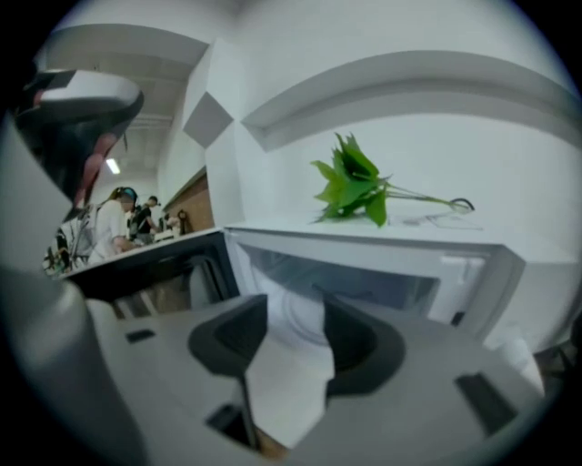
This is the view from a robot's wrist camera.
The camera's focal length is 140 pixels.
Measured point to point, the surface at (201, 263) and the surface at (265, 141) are 29 in apart.
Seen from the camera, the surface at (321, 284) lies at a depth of 14 in.
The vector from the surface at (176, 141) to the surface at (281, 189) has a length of 85 in.
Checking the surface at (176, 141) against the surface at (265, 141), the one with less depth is the surface at (265, 141).
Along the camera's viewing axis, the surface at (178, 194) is 75 in out.
